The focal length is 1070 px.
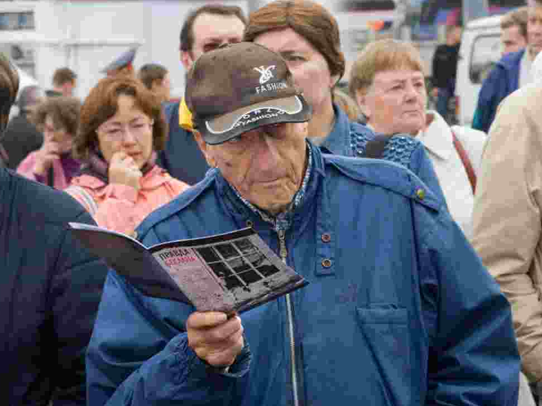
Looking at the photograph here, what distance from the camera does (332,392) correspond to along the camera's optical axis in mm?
2532

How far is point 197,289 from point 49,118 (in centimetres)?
578

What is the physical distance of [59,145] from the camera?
25.2ft

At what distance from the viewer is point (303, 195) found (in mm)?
2650

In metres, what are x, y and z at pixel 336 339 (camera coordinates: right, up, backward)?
(0.16, -0.33, -2.55)

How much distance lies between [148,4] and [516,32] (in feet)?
29.8

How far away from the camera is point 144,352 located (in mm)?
2595

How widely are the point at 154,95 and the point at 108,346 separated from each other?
3.15 meters

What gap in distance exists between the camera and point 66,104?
7.98 m

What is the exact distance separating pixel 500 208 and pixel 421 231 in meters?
1.05

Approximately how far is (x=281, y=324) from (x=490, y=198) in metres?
1.36

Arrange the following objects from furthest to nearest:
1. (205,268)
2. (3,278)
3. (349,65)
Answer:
(349,65) → (3,278) → (205,268)

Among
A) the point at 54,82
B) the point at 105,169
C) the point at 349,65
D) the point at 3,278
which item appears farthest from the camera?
the point at 349,65

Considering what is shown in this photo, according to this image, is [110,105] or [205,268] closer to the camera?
[205,268]

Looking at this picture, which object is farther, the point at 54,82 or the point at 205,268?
the point at 54,82

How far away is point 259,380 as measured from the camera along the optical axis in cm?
254

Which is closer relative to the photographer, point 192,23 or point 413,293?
point 413,293

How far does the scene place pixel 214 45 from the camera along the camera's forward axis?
5.76 m

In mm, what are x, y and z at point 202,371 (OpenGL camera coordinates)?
(-154, -379, -2393)

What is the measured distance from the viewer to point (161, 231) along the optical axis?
269cm

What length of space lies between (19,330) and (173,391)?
73 cm

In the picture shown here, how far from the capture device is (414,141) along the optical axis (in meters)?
3.93

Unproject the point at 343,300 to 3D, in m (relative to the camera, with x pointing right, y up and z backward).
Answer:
(0.17, -0.24, -2.58)
